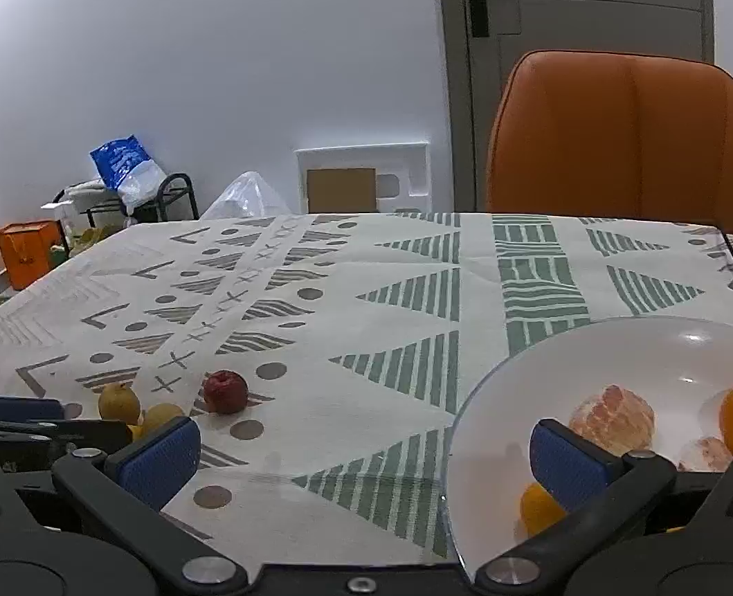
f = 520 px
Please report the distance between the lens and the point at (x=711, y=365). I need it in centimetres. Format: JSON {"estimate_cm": 21.9}
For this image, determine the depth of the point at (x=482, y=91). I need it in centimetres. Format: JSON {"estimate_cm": 152.0}
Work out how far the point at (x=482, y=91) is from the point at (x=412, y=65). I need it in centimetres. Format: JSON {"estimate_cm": 23.8}
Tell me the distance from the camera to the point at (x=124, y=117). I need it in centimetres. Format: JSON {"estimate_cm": 185.6}
